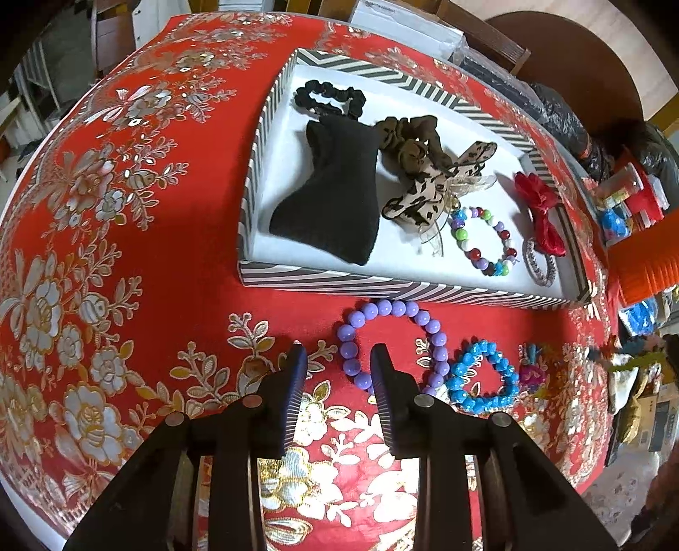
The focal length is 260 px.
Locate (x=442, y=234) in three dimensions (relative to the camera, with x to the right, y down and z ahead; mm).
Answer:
(76, -38, 181)

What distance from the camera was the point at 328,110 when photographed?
0.17m

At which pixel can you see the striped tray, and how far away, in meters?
[407,288], 0.126 meters

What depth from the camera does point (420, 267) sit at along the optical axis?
165 millimetres

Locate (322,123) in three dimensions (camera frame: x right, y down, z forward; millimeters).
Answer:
(-12, -108, 151)

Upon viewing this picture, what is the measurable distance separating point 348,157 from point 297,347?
0.10 meters

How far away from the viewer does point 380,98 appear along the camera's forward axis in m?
0.22

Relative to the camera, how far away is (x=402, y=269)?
16.0cm

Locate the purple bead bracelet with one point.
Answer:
(392, 345)

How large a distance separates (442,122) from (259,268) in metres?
0.27

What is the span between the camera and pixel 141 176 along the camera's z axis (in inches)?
5.24

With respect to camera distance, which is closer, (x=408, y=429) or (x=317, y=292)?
(x=408, y=429)

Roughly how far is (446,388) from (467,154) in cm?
18.9

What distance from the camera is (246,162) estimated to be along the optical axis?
0.16m

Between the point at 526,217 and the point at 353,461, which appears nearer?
the point at 353,461

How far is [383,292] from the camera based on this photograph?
0.13 m

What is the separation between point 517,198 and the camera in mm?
238

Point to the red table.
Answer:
(169, 305)

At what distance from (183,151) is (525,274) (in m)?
0.31

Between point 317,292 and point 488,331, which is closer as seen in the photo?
point 317,292

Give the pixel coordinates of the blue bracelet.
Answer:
(481, 379)
